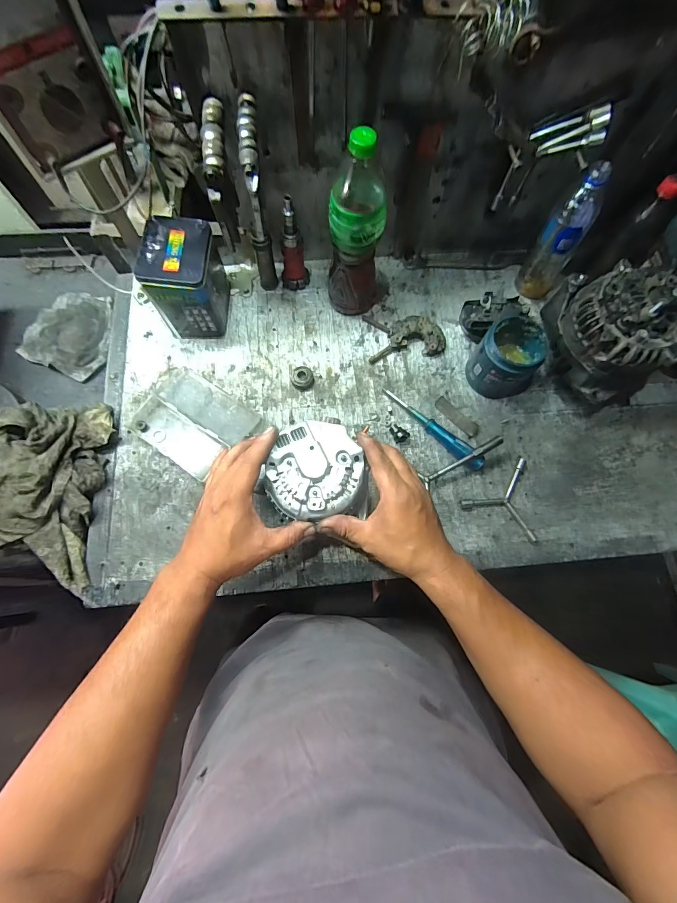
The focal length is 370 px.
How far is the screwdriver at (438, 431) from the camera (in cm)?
59.4
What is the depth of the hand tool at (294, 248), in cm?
61.6
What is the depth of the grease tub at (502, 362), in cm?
58.9
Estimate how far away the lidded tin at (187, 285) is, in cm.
60.1
